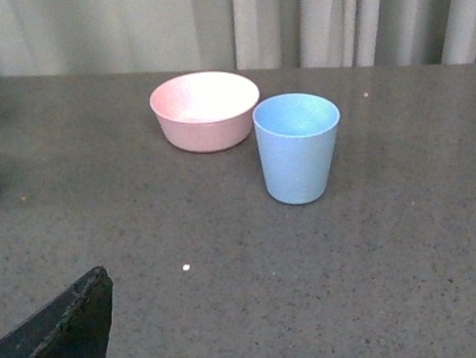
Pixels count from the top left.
### Along the approach direction, how far must the gripper still advance to reach the cup seen at (296, 125)?
37.8 centimetres

